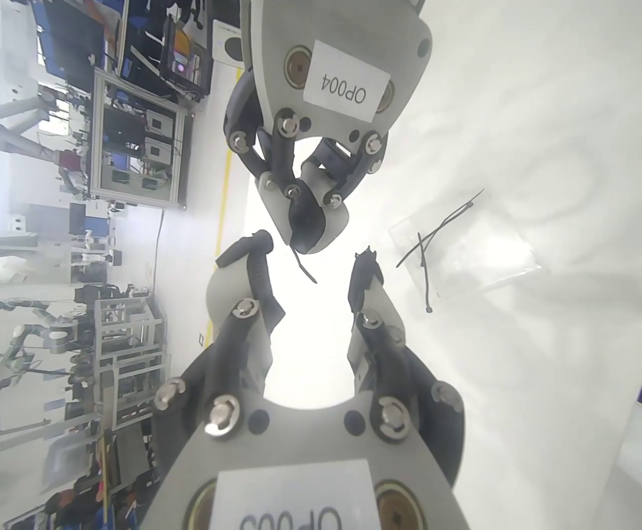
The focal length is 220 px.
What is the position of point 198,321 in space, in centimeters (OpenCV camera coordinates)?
(-125.9, 66.5, 255.9)

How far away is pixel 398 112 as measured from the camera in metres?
0.104

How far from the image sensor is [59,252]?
4.063 m

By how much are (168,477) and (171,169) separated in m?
3.411

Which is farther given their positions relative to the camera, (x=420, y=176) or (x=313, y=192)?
(x=420, y=176)

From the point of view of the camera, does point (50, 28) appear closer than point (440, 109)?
No

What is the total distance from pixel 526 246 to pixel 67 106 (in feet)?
13.085

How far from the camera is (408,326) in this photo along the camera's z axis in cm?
27.2

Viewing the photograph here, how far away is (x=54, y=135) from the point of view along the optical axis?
8.312 ft

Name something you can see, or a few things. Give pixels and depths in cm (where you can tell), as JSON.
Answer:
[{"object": "white worktop", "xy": [551, 351], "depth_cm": 18.9}, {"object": "zip tie", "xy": [303, 268]}, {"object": "clear plastic sheet", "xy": [481, 251]}]

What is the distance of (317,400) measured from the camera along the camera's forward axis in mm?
373

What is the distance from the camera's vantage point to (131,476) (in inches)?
110.67

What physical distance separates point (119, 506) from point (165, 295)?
2.739m

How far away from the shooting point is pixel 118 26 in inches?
83.71

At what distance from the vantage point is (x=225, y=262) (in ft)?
0.372

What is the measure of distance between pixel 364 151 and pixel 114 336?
447.3 centimetres

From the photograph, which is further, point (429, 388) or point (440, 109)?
point (440, 109)

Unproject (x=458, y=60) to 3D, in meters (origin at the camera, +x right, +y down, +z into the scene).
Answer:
(0.160, -0.216, 0.238)
